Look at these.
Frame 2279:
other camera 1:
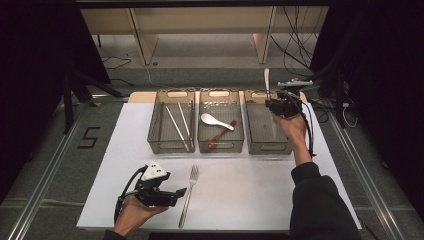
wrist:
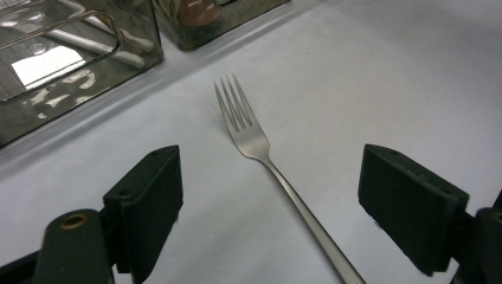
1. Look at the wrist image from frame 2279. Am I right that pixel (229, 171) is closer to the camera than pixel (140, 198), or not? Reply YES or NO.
NO
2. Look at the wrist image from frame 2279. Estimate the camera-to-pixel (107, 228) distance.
6.5 centimeters
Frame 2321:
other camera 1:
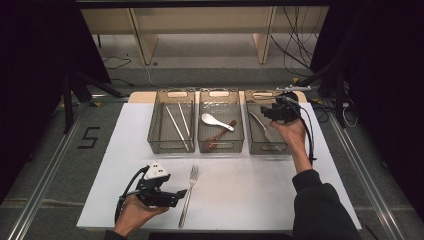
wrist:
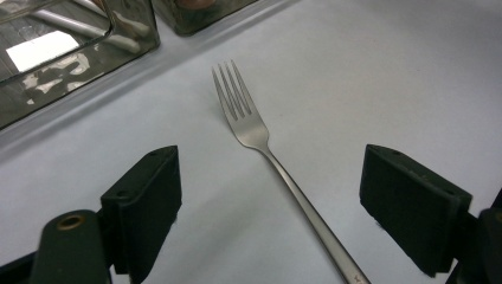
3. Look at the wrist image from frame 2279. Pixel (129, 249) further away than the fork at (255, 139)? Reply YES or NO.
NO
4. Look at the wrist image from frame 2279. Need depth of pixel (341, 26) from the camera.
27.3 centimeters
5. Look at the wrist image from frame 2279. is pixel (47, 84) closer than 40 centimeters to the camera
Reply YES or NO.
YES
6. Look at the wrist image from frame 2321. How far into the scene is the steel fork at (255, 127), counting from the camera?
18.5 centimeters
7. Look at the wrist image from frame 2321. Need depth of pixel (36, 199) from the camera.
14.8 centimeters
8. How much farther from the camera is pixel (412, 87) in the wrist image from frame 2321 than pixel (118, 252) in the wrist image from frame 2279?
15.4 centimeters
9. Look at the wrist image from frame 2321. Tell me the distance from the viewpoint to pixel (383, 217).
8.8 centimeters
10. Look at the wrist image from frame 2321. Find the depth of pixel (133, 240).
6.5 centimeters
